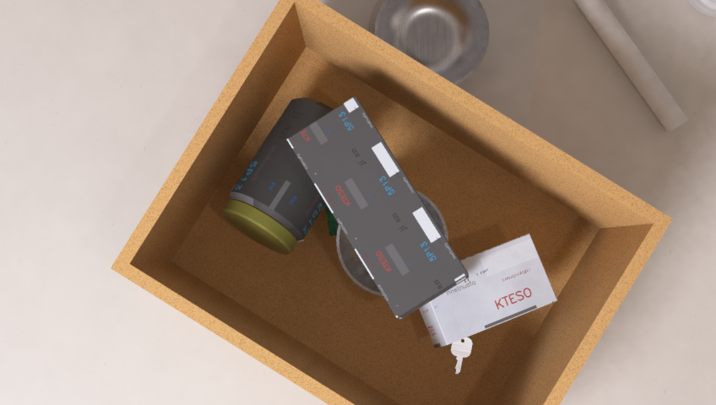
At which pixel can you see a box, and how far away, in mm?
[377, 208], 987 mm

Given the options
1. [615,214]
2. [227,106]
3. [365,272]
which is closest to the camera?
[227,106]

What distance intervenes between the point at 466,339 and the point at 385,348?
8.8 cm

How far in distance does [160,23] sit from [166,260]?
0.262 meters

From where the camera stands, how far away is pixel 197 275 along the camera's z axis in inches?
46.67

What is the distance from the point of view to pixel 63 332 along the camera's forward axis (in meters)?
1.186

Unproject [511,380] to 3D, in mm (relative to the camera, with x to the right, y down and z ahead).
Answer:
(162, 188, 1156)

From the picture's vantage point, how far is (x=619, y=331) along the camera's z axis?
1186 mm

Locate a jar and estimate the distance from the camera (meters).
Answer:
[279,186], 1.070 meters

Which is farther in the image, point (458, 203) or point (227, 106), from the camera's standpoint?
point (458, 203)

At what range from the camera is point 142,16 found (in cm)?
120.1

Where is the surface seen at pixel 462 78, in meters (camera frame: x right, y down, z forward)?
(0.111, -0.132, 1.163)

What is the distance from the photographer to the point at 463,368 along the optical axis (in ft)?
3.875

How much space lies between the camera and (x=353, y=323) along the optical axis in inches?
46.58

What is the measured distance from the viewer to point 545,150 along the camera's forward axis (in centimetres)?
97.4

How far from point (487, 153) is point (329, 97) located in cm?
18.3

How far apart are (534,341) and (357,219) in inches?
11.31

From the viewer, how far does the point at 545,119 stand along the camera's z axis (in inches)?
47.08

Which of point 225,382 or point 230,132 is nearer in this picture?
point 230,132
